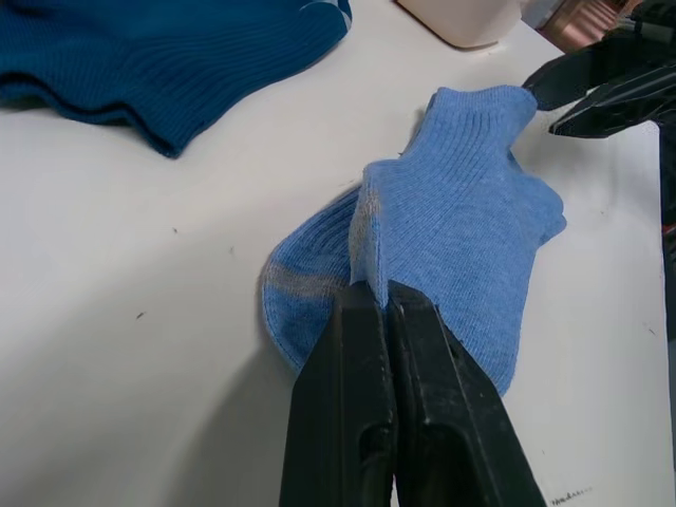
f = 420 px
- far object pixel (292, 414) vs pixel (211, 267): Pixel (211, 267).
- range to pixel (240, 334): 0.110m.
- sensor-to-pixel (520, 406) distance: 0.134m.
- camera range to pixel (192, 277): 0.114m.
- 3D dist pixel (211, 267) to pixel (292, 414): 0.067m.
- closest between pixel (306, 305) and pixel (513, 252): Pixel (306, 305).
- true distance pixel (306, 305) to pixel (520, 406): 0.077m.
